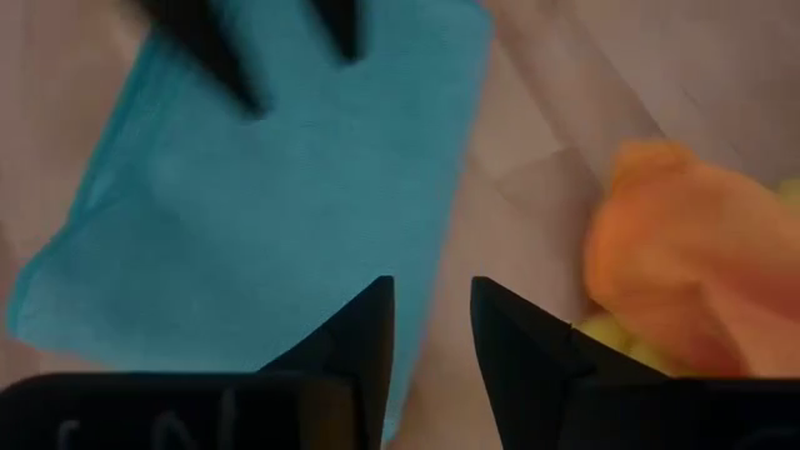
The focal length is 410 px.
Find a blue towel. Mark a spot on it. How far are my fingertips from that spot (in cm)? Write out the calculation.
Where the fingertips would meet: at (440, 299), depth ≈ 11.0 cm
Blue towel: at (243, 218), depth ≈ 17.7 cm
Ahead = object depth - fingertip depth = 17.7 - 11.0 = 6.7 cm
Right of the fingertips ≈ -8.0 cm
Down from the fingertips ≈ -2.4 cm
Total distance = √(ahead² + right² + down²) = √(6.7² + (-8.0)² + (-2.4)²) = 10.7 cm
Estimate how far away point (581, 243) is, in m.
0.184
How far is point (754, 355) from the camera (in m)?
0.117
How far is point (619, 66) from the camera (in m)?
0.213
